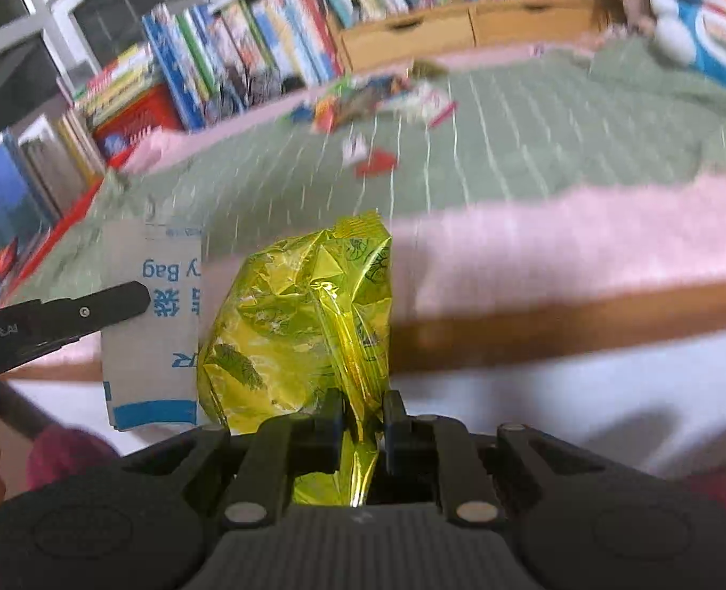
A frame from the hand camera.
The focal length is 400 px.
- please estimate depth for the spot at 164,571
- 3.9 centimetres
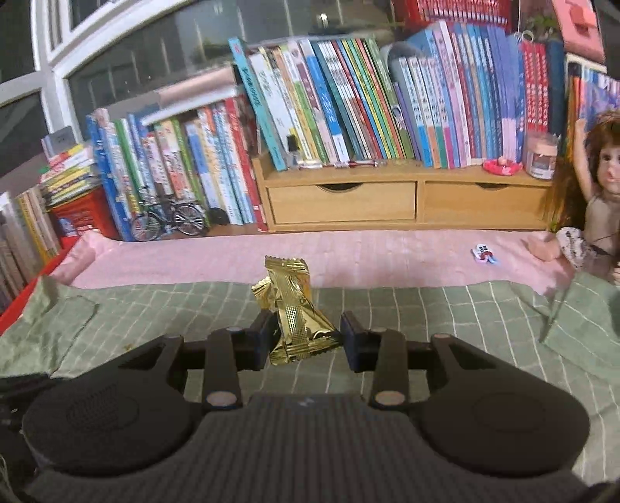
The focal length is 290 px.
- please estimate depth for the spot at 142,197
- 51.1 centimetres
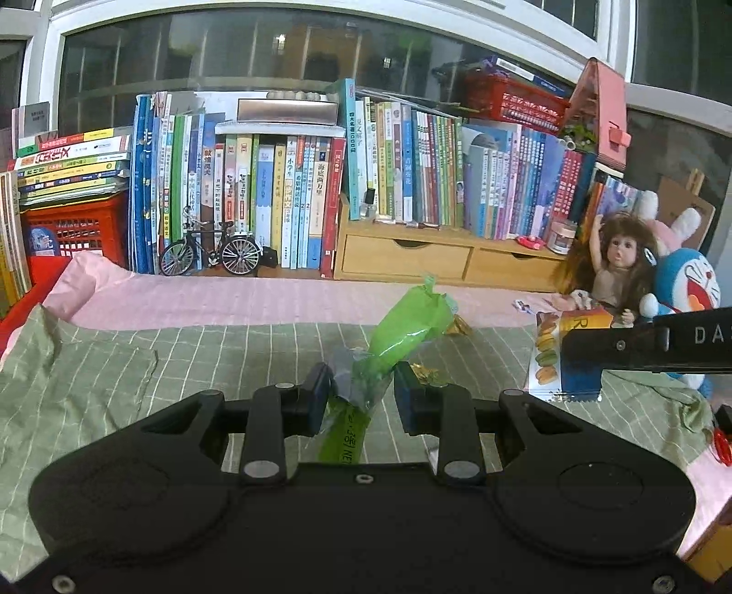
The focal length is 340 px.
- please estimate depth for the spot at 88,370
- 28.1 centimetres
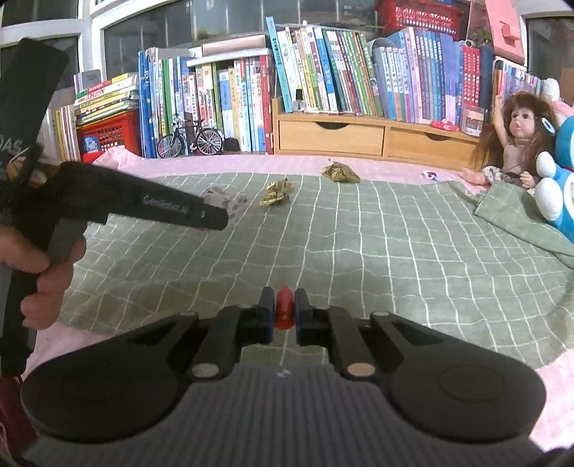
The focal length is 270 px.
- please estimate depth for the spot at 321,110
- 57.4 centimetres
